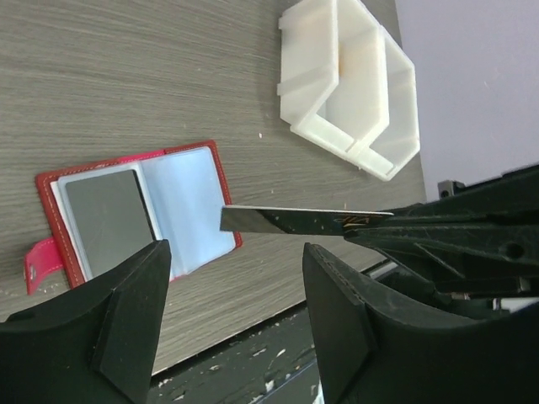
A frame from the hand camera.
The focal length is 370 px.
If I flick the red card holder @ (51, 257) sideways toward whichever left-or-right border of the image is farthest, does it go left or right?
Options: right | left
right

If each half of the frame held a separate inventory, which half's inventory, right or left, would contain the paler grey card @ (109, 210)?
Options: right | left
left

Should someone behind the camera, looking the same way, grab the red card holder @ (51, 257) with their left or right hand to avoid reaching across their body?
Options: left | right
left

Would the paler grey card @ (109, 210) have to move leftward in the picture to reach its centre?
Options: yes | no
no

